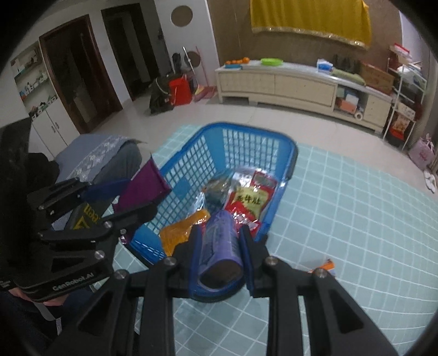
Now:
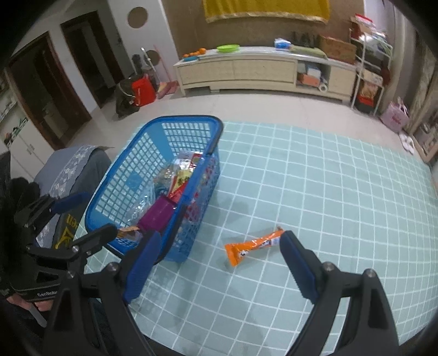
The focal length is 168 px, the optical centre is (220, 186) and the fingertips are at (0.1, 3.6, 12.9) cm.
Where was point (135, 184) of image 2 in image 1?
[182, 192]
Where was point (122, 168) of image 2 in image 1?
[173, 172]
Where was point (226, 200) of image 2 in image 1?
[280, 225]
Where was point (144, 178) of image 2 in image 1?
[193, 186]
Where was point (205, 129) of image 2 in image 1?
[274, 147]
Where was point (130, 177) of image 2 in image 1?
[178, 183]
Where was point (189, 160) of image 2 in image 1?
[250, 177]
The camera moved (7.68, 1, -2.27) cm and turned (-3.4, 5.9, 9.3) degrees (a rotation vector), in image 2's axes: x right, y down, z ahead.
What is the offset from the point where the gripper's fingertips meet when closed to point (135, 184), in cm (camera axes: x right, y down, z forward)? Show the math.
In image 1: (182, 192)
Lens distortion: too large to triangulate
Estimated depth: about 31.3 cm
Right of the camera: about -17.4 cm
Down from the camera: about -0.3 cm
From the fingertips = (right, down, depth) - fingertips = (-17.4, -0.3, 31.3) - (0.1, 3.6, 12.9) = (-17.5, -3.9, 18.4) cm
Would the fingertips close on that exact spot? no
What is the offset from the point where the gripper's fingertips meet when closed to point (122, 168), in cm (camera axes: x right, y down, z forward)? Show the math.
In image 1: (173, 172)
Lens distortion: too large to triangulate
Estimated depth: about 27.6 cm
Right of the camera: about -18.3 cm
Down from the camera: about -3.4 cm
From the fingertips = (right, down, depth) - fingertips = (-18.3, -3.4, 27.6) - (0.1, 3.6, 12.9) = (-18.4, -7.0, 14.7) cm
Would the fingertips close on that exact spot? no
